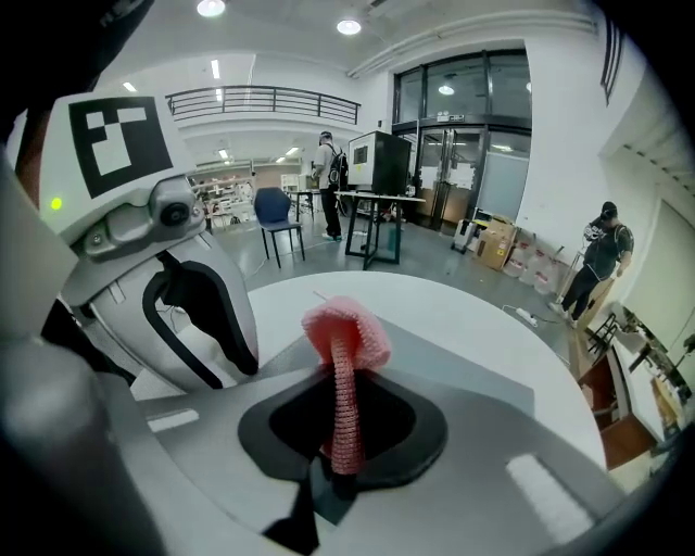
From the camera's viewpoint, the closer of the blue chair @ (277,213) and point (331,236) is the blue chair @ (277,213).
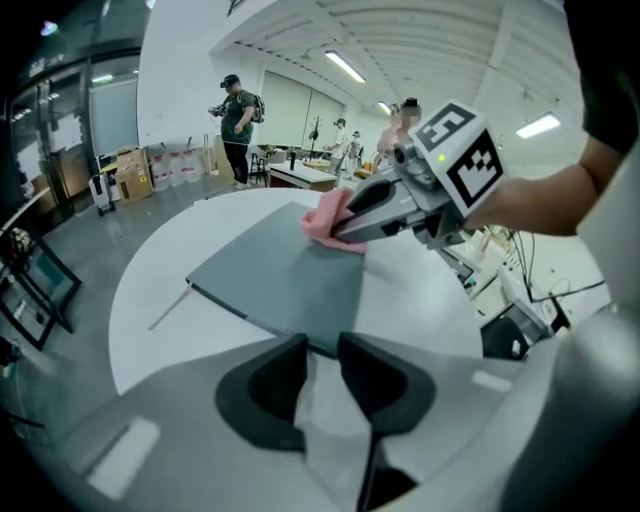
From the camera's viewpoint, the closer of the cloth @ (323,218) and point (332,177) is the cloth @ (323,218).
